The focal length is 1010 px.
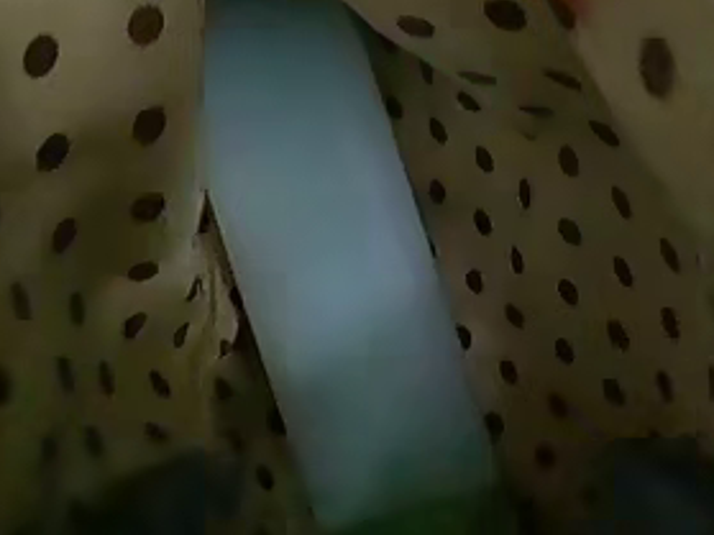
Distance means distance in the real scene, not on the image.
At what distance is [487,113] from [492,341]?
1.14 inches

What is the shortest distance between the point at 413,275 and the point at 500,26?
34 millimetres

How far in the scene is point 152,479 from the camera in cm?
9.2

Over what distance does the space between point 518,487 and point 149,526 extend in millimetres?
65

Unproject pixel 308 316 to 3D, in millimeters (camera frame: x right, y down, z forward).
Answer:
(-6, 6, 127)

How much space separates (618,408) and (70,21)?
74 mm

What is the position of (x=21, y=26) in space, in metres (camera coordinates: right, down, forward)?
(-0.026, -0.019, 0.082)

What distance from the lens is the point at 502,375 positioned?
0.132 metres

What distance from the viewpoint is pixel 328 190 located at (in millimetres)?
127

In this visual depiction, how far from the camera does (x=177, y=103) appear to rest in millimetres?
107

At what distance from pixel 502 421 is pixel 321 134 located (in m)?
0.044

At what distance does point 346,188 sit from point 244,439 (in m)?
0.035

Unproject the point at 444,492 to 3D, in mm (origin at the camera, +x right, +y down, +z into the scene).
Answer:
(11, 29, 127)

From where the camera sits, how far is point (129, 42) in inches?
3.75

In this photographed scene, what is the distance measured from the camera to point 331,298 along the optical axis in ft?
0.418

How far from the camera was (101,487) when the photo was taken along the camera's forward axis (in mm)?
98

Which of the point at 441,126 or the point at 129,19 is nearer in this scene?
the point at 129,19

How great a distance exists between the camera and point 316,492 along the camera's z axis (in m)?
0.128

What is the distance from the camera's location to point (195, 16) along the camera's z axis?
106mm

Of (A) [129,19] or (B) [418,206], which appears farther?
(B) [418,206]
